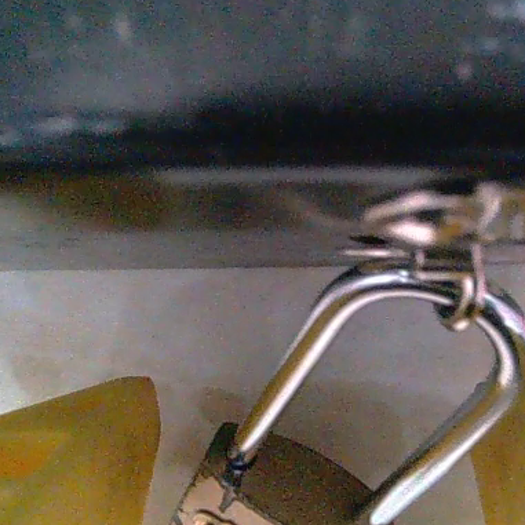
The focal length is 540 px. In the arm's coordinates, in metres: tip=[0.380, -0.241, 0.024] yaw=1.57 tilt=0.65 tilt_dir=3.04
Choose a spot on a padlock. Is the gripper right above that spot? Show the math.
Padlock: at (279, 481)
Going straight down, the gripper lands at: (310, 399)
Gap right in the image ~ -0.007 m
Gap up in the image ~ -0.010 m
Image right, in the arm's axes = (cos(yaw), sin(yaw)) = (cos(1.57), sin(1.57)) = (0.001, 1.000)
Image up, in the arm's axes = (-sin(yaw), cos(yaw)) = (-1.000, 0.001)
Move = gap right * image right + gap up * image up = -0.007 * (0.001, 1.000) + (-0.010) * (-1.000, 0.001) = (0.010, -0.007) m
New position = tip + move = (0.380, -0.241) + (0.010, -0.007) = (0.390, -0.248) m
Length of the move = sqrt(0.010**2 + (-0.007)**2) = 0.012 m
Lined up (within 0.02 m)? 0.012 < 0.02, so yes
